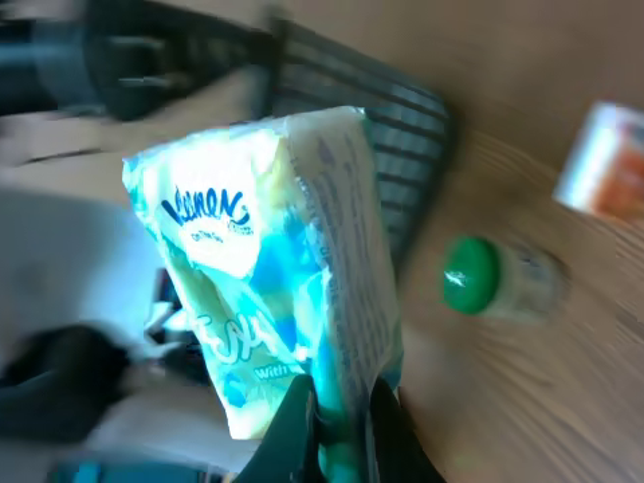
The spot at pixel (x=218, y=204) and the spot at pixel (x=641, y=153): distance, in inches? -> 12.6
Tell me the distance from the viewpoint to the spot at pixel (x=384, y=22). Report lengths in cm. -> 99.9
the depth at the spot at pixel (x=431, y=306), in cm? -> 56.8
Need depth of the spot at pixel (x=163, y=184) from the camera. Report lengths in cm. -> 8.2
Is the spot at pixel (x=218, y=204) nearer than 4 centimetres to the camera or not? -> No
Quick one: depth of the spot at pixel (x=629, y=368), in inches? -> 11.5
